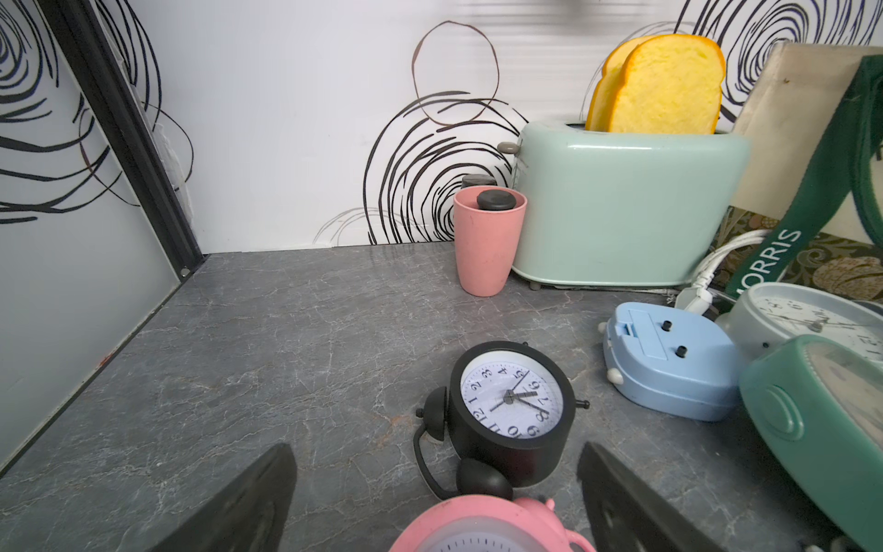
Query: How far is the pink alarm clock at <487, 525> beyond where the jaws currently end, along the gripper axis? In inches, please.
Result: roughly 1.1 inches
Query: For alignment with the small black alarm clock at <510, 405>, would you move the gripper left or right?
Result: right
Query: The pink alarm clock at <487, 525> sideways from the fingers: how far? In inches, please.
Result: 1.0 inches right
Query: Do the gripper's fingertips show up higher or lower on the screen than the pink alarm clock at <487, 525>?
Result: higher
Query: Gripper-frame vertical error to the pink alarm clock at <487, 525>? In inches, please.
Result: 3.6 inches down
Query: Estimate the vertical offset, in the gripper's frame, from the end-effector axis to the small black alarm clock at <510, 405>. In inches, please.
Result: 3.3 inches down
